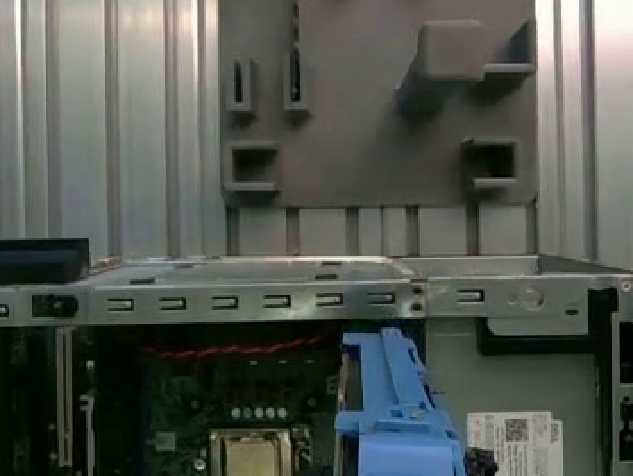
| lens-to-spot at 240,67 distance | 45 cm. |
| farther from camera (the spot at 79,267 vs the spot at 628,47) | The spot at 628,47. |
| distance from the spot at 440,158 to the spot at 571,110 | 9 cm. |
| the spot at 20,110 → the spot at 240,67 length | 15 cm. |
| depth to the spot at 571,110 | 46 cm. |
